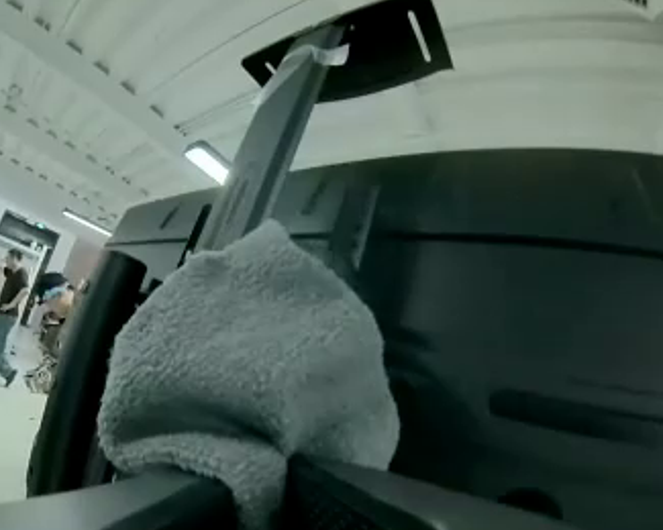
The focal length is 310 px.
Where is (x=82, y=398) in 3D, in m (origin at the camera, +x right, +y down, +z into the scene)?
(-0.211, 0.112, 0.195)

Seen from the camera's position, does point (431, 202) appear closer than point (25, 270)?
Yes

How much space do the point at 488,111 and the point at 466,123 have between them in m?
0.146

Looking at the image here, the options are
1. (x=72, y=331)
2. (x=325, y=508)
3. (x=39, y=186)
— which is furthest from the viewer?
(x=39, y=186)

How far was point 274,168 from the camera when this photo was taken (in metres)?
0.231

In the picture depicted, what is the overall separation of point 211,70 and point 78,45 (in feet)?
3.148

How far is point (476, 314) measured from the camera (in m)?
0.207

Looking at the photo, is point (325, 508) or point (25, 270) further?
point (25, 270)

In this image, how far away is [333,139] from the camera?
77.50 inches

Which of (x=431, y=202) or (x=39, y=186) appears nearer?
(x=431, y=202)

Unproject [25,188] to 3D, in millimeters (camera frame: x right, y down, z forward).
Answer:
(-4290, -1257, 3103)

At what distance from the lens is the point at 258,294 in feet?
0.346

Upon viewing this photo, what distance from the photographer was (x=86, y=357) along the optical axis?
20.4 cm

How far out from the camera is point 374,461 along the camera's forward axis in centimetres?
10.5

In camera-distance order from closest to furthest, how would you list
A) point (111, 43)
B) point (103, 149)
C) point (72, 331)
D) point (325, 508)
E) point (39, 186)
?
point (325, 508), point (72, 331), point (111, 43), point (103, 149), point (39, 186)

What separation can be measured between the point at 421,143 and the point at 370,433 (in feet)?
6.088

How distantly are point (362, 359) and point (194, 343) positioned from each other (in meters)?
0.060

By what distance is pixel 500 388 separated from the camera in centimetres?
17.3

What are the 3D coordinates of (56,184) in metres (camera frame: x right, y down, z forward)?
(-3.923, -1.309, 3.387)

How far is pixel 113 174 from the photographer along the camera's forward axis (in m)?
2.997

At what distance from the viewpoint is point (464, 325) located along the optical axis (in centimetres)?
20.7

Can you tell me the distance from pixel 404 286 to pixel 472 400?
0.323 ft

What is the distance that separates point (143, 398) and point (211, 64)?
79.79 inches
